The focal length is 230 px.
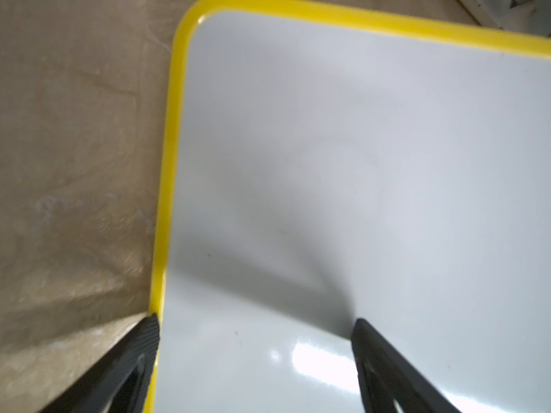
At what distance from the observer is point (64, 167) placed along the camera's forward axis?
0.073 m

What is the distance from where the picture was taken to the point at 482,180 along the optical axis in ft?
0.295

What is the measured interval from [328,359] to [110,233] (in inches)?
4.09

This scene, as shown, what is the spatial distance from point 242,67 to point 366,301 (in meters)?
0.097

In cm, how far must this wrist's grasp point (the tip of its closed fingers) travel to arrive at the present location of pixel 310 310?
2.5

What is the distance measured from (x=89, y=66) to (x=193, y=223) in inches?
2.46

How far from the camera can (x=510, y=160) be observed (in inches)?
3.52

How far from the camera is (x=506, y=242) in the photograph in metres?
0.094

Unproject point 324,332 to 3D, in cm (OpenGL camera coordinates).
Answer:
(2.1, -5.2, -10.5)

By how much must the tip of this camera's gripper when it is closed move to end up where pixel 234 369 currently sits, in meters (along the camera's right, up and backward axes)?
(-0.011, -0.022, -0.010)

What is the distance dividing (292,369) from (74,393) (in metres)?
0.082

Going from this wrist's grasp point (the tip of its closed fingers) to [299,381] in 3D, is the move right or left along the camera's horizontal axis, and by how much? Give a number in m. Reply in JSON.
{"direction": "right", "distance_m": 0.019}

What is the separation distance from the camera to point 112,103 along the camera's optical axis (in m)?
0.076

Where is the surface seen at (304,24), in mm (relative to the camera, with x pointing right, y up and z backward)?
(10, 58, -78)

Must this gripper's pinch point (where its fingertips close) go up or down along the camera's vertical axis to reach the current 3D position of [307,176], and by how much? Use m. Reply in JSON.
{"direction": "up", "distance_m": 0.059}

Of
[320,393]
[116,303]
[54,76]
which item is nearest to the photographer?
[54,76]

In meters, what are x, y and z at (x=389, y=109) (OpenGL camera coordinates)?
(0.039, 0.032, -0.084)

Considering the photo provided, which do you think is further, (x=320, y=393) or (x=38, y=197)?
(x=320, y=393)

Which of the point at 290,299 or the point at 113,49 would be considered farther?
the point at 290,299

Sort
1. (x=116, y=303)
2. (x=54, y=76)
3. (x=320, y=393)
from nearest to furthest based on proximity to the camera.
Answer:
(x=54, y=76) < (x=116, y=303) < (x=320, y=393)

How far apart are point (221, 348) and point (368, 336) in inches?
2.46

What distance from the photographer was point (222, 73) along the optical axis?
0.081m

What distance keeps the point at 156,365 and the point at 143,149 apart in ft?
0.283

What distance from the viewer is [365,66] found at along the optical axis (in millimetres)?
82

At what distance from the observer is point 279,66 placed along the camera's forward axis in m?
0.080

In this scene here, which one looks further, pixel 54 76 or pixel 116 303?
pixel 116 303

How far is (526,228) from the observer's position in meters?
0.094
